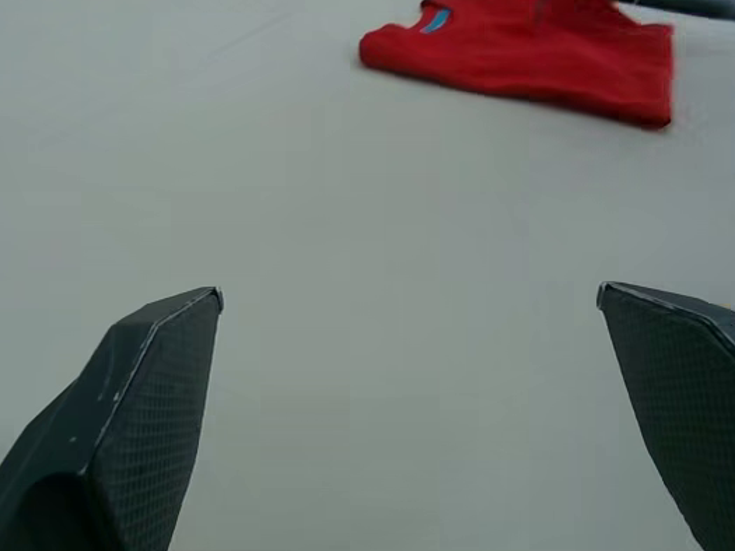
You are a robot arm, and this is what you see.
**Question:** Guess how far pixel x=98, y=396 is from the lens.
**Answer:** 62 mm

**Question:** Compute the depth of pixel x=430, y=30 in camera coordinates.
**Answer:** 520 mm

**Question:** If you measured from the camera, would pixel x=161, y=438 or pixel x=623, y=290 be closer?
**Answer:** pixel x=161, y=438

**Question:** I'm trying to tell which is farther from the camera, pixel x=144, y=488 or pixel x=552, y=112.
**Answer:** pixel x=552, y=112

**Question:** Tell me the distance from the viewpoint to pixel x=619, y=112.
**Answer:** 423 mm

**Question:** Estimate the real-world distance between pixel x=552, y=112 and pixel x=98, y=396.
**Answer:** 423 mm

